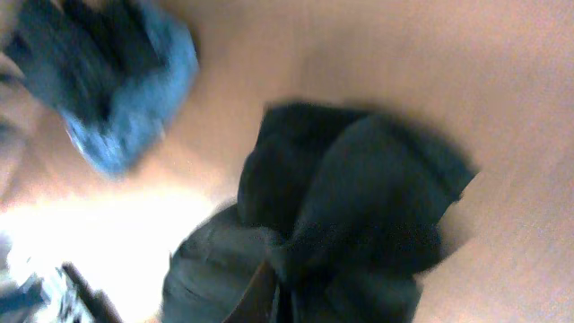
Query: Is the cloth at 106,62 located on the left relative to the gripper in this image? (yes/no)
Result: yes
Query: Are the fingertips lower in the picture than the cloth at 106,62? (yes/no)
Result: Yes.
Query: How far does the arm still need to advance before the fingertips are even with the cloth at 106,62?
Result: Roughly 363 mm ahead of the tips.
